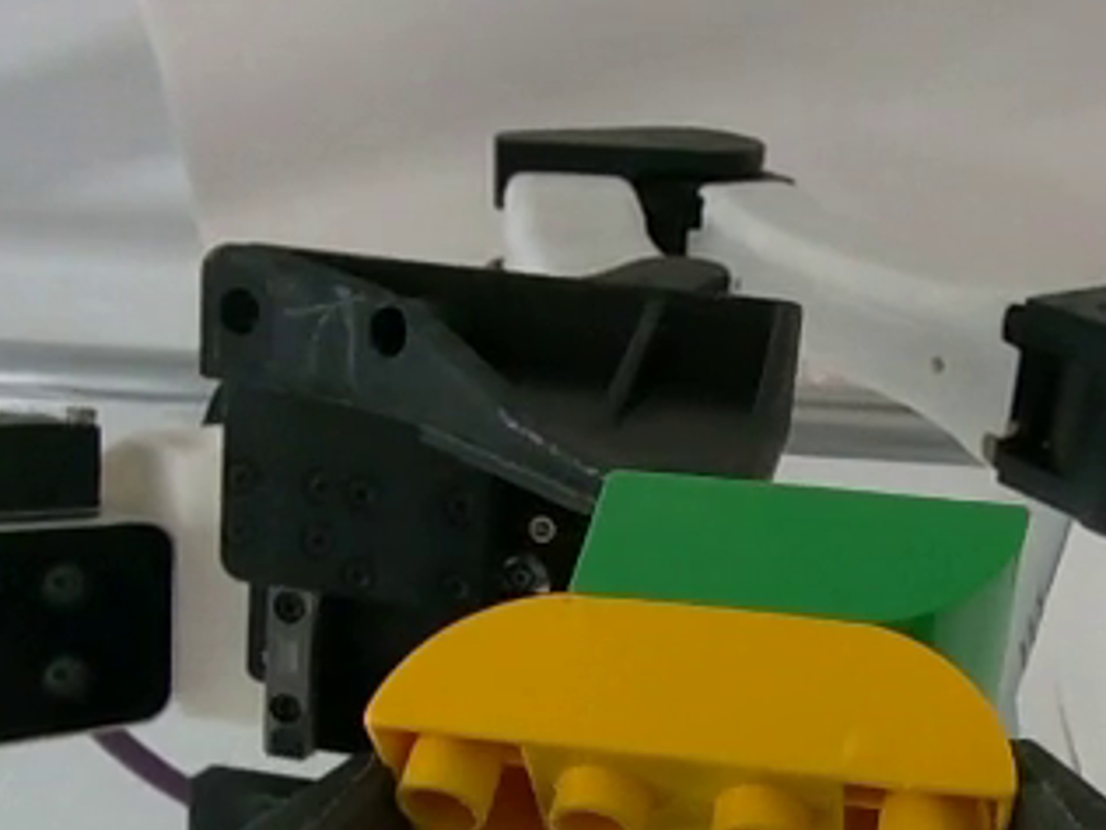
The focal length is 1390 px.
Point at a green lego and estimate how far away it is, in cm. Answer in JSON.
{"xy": [922, 569], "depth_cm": 15.0}
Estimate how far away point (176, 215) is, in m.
0.78
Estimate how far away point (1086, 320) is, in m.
0.44
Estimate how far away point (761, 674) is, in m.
0.14
